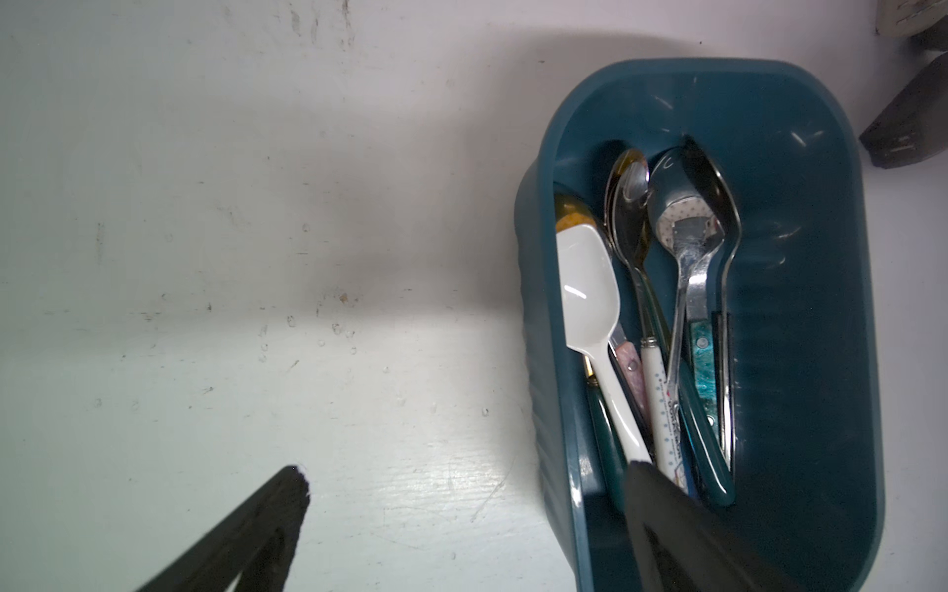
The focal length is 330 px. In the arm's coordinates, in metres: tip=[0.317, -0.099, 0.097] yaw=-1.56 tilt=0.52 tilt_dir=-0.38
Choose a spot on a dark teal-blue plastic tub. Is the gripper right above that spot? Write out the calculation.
Dark teal-blue plastic tub: pixel (755, 109)
Going straight down, the gripper lands at: (435, 391)
Gap right in the picture ≈ 0.155 m
Gap up in the picture ≈ 0.135 m
Picture right, in the arm's axes = (cos(yaw), sin(yaw)) = (cos(-1.56), sin(-1.56)) = (0.011, -1.000)
Picture up, in the arm's axes = (-sin(yaw), cos(yaw)) = (1.000, 0.011)
Move = gap right * picture right + gap up * picture up = 0.155 * (0.011, -1.000) + 0.135 * (1.000, 0.011) = (0.137, -0.154) m
Goal = tip + move = (0.317, -0.099) + (0.137, -0.154) = (0.454, -0.253) m
Length of the move = sqrt(0.137^2 + (-0.154)^2) = 0.206 m
Lined up (within 0.02 m)? 0.206 >= 0.02, so no
